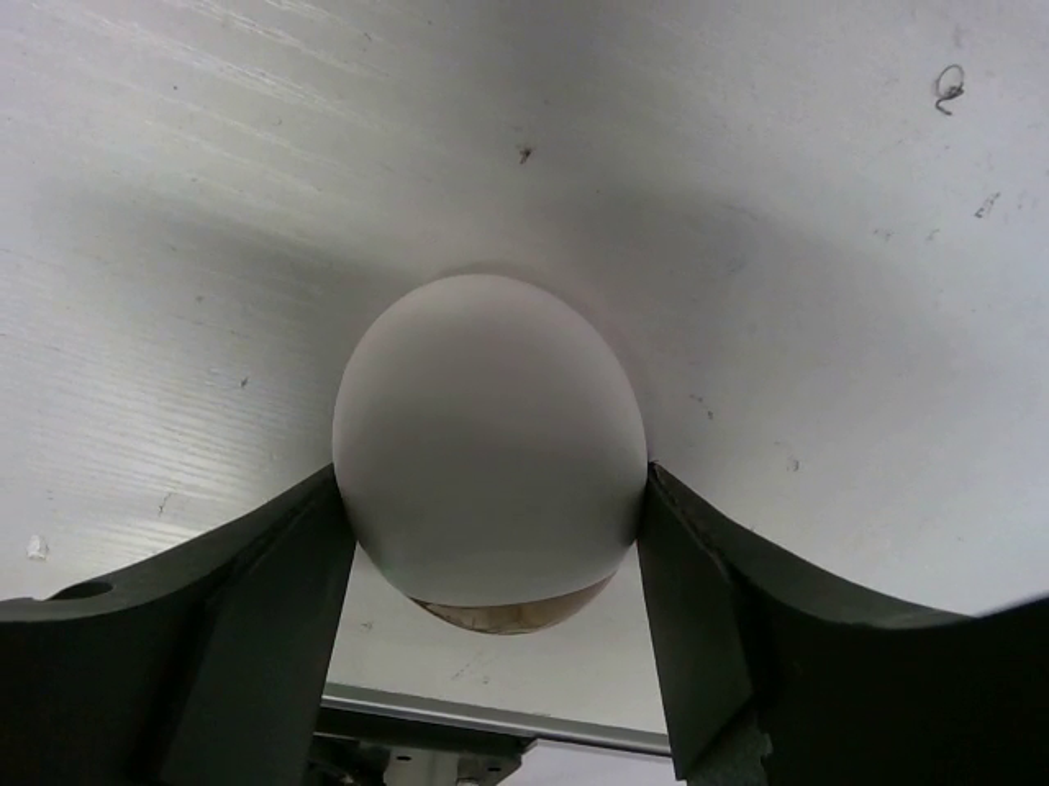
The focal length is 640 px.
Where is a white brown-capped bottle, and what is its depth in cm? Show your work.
Pixel: (484, 434)
Edges: (345, 502), (636, 406)
Apparent size = √((636 − 345)² + (502 − 406)²) = 306 px
Real size ≈ 6.1 cm
Depth = focal length × real size ÷ apparent size = 640 × 6.1 ÷ 306 = 12.8 cm
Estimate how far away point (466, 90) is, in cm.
9.0
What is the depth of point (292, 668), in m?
0.103
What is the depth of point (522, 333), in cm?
11.3
